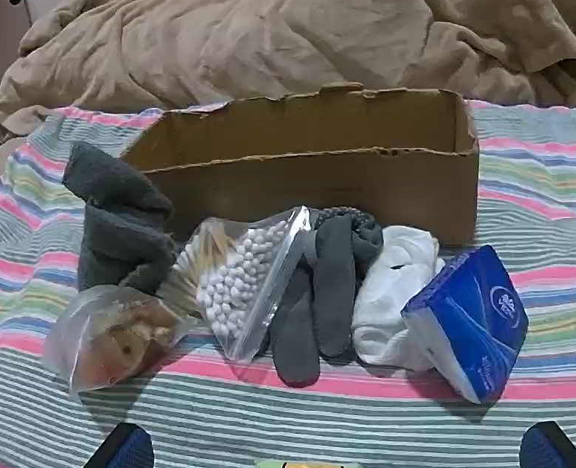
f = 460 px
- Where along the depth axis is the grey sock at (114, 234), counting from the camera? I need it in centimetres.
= 25.2
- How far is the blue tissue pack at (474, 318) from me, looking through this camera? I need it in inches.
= 7.8
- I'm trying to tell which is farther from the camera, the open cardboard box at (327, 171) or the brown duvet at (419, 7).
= brown duvet
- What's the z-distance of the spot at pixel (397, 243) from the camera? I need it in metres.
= 0.255
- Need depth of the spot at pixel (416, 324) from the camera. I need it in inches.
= 7.7
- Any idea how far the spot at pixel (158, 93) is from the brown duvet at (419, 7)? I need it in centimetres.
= 35.7
